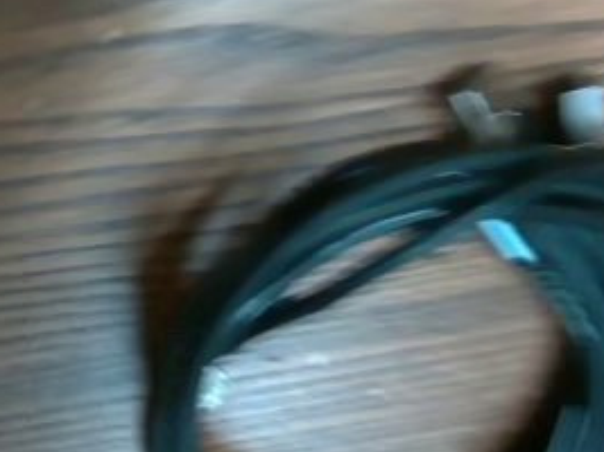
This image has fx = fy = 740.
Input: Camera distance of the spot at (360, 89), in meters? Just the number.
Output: 0.15
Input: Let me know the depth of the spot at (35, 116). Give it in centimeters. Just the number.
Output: 14
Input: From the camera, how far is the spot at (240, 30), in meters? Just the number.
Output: 0.14
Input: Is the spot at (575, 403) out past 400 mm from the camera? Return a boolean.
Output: False
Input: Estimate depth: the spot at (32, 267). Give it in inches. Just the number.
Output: 6
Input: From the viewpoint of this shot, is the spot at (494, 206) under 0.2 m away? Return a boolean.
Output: True
